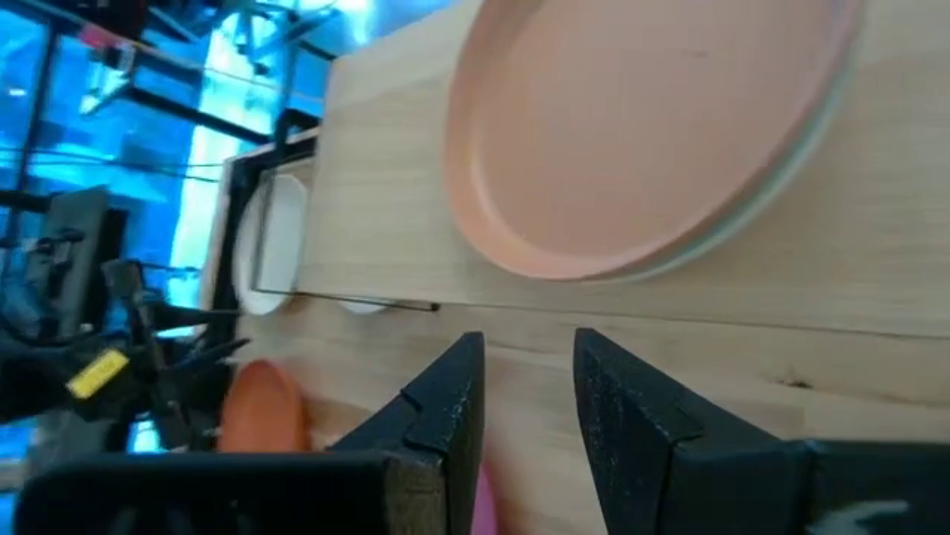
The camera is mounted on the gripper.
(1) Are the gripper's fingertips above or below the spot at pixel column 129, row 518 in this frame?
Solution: In the frame, the gripper's fingertips are above the spot at pixel column 129, row 518.
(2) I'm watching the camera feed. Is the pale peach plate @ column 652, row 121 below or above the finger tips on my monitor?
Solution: The pale peach plate @ column 652, row 121 appears above the finger tips in the picture.
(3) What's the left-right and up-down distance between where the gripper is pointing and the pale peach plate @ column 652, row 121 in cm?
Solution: 6.4 centimetres right and 4.2 centimetres up to line up with the pale peach plate @ column 652, row 121.
